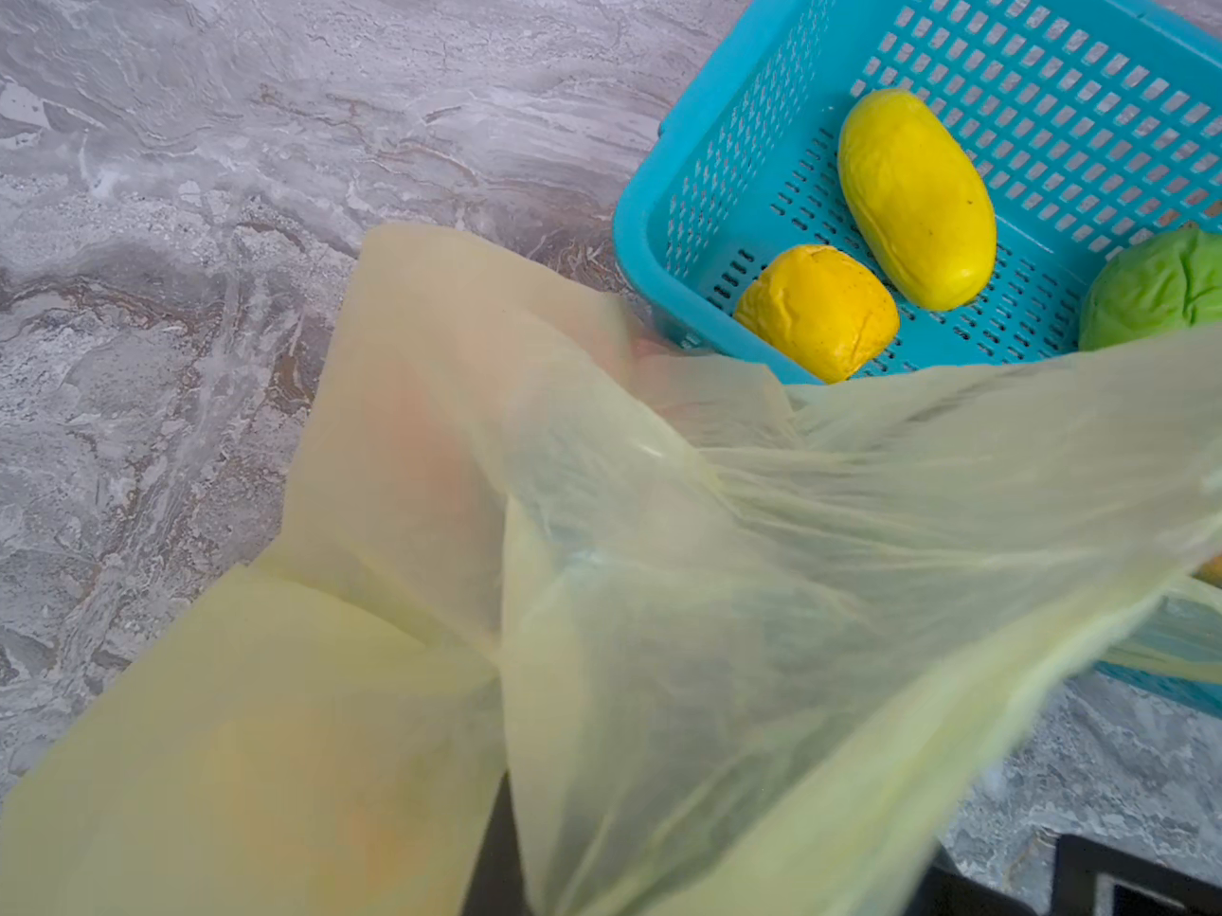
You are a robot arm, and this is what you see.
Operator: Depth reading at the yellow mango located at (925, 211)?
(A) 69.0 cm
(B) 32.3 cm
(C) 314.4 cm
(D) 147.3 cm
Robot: (B) 32.3 cm
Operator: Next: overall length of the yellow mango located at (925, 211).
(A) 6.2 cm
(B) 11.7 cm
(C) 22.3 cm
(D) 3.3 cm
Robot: (B) 11.7 cm
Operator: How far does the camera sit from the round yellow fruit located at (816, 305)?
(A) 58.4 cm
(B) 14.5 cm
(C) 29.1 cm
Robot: (C) 29.1 cm
